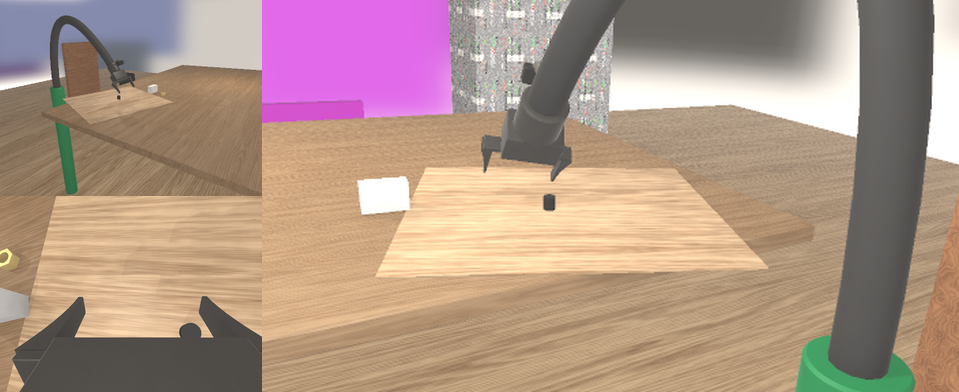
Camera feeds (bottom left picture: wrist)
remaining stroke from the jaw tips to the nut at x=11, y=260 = 10.4 centimetres
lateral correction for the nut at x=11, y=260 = left
